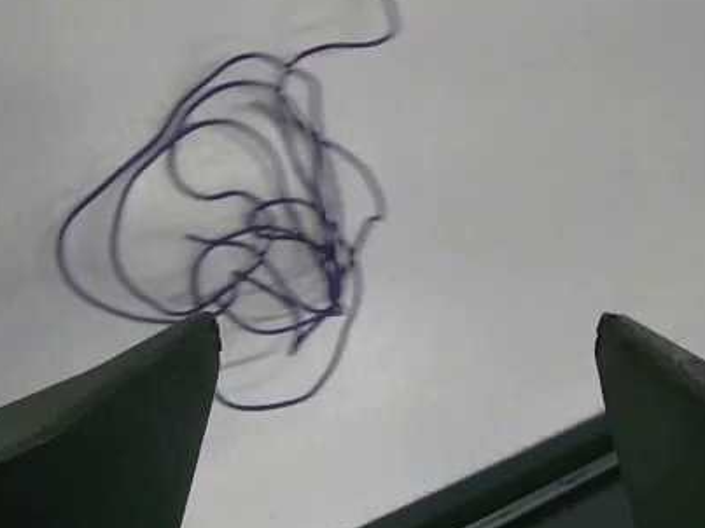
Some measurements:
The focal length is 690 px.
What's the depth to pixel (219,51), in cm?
Approx. 23.6 centimetres
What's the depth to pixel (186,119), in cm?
Approx. 23.6 centimetres
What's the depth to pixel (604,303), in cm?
Approx. 31.8 centimetres
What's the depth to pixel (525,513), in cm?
Approx. 31.9 centimetres
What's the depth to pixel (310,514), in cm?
Approx. 27.7 centimetres
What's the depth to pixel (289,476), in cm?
Approx. 27.2 centimetres
